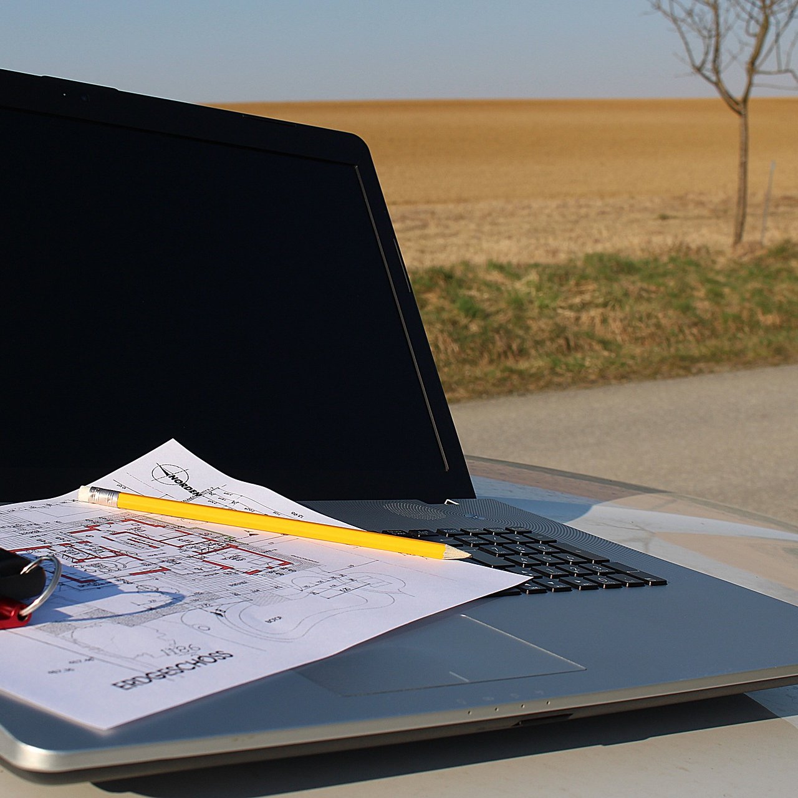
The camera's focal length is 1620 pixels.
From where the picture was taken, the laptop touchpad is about 600mm away.
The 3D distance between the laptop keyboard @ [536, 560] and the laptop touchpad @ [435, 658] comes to 139mm.
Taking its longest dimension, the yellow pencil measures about 179mm.
